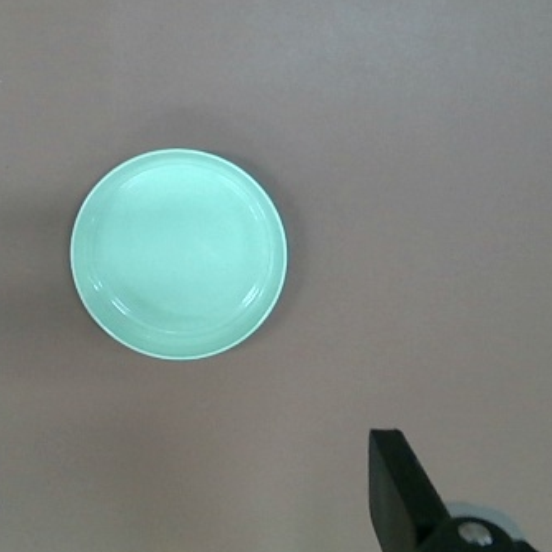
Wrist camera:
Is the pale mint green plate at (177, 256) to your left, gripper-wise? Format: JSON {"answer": true}
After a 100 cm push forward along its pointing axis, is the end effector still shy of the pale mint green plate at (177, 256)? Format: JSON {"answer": false}
